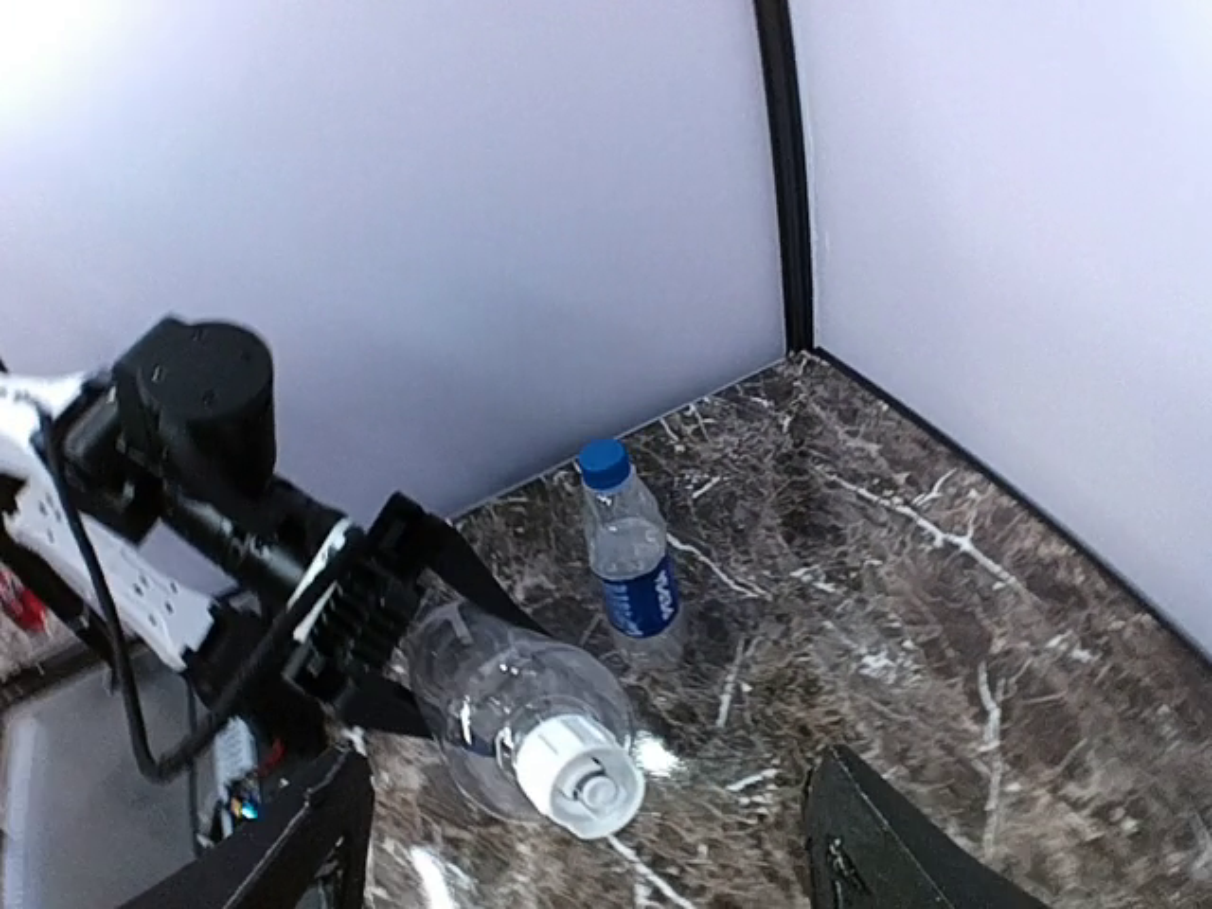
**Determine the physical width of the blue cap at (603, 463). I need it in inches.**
around 1.2 in

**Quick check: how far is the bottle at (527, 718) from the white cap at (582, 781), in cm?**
around 3.2 cm

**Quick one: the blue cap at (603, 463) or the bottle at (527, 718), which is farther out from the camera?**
the blue cap

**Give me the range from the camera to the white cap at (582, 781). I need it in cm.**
around 16.5 cm

